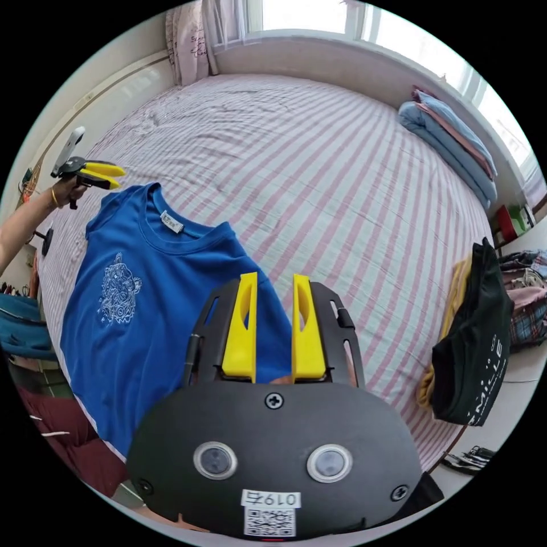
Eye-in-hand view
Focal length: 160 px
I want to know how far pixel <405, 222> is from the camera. 28.2 centimetres
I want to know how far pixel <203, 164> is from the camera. 32.7 centimetres
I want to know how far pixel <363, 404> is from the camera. 4.1 centimetres
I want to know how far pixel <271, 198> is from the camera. 29.6 centimetres
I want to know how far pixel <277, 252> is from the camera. 27.0 centimetres
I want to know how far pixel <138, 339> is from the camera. 23.6 centimetres
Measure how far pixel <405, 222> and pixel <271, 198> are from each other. 31.1 centimetres
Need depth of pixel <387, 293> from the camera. 24.8 centimetres
